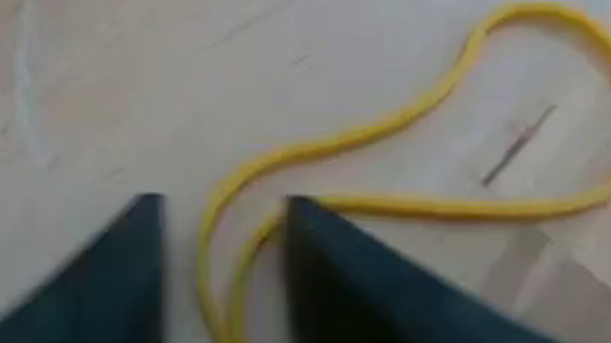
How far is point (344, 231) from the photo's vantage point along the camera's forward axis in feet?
0.309

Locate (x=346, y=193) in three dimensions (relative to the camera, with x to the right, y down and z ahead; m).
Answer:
(0.005, 0.003, 0.095)

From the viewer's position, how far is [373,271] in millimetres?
83

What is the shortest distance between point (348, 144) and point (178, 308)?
0.031 metres

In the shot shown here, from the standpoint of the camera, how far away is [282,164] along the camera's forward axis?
0.312ft

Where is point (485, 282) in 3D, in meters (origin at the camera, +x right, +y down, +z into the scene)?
(0.021, 0.013, 0.093)

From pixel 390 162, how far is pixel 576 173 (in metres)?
0.024

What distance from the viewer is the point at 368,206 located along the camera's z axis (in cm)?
9.5

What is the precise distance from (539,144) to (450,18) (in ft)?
0.069

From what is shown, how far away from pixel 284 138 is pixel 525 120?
0.032 metres

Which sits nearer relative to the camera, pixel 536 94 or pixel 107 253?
pixel 107 253

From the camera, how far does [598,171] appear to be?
10.1 centimetres

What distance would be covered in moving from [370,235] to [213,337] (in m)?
0.025

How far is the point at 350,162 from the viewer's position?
3.81 inches

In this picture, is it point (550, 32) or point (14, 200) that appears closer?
point (14, 200)

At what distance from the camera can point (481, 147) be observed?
10.0cm

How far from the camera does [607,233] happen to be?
0.098 metres

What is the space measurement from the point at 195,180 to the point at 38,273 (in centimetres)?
2.3

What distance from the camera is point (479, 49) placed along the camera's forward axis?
105 millimetres

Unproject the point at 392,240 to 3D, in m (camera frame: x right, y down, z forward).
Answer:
(0.010, 0.008, 0.094)
